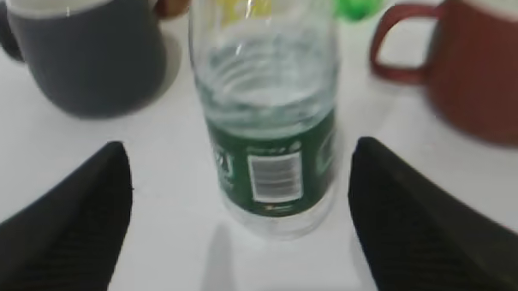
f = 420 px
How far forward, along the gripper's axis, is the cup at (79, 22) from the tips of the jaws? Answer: 13 cm
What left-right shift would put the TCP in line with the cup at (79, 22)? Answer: Left 9 cm
